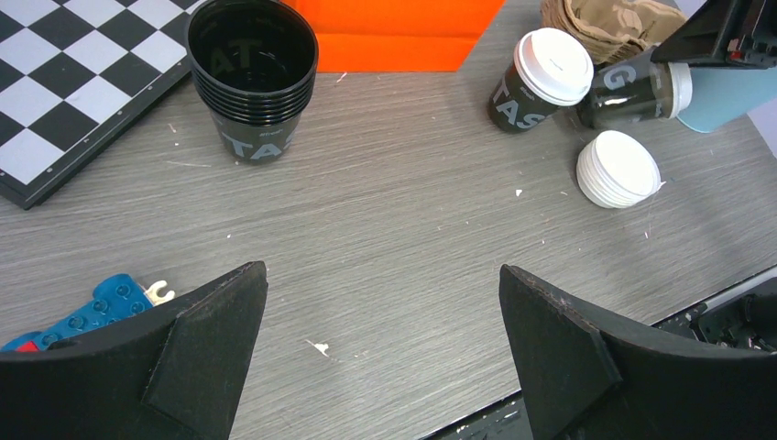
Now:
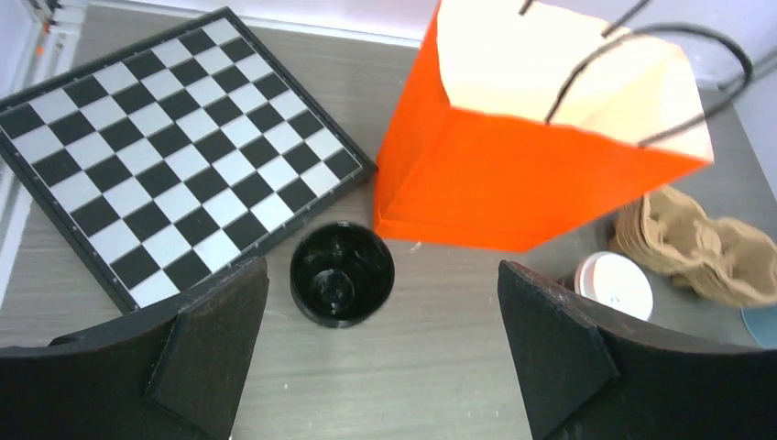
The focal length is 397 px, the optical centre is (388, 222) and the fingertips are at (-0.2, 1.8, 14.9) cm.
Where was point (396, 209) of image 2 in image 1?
[315, 15]
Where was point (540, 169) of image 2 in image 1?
out of view
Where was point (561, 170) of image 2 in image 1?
out of view
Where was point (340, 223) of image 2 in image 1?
out of view
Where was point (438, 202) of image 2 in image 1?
out of view
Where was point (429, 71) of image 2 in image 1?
out of view
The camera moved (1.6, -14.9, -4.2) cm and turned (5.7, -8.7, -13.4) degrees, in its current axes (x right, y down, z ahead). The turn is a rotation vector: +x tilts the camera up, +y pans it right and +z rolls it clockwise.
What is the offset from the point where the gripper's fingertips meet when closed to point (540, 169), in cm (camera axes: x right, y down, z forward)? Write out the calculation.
Match in image 1: out of view, so can't triangulate
Estimated depth ≈ 32.3 cm
Right of the camera = (x − centre x) × depth ÷ focal length = (540 − 388) × 32.3 ÷ 397 = 12.4 cm
Down from the camera = (y − centre y) × depth ÷ focal length = (169 − 222) × 32.3 ÷ 397 = -4.3 cm
Offset = (right, down, depth) − fingertips = (12.4, -4.3, 32.3) − (-0.2, 1.8, 14.9) = (12.6, -6.1, 17.4) cm
Between the fingers? no
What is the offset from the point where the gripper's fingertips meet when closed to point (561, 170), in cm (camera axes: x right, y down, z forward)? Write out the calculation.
Match in image 1: out of view, so can't triangulate
Estimated depth ≈ 32.4 cm
Right of the camera = (x − centre x) × depth ÷ focal length = (561 − 388) × 32.4 ÷ 397 = 14.1 cm
Down from the camera = (y − centre y) × depth ÷ focal length = (170 − 222) × 32.4 ÷ 397 = -4.2 cm
Offset = (right, down, depth) − fingertips = (14.1, -4.2, 32.4) − (-0.2, 1.8, 14.9) = (14.3, -6.0, 17.5) cm
Between the fingers? no
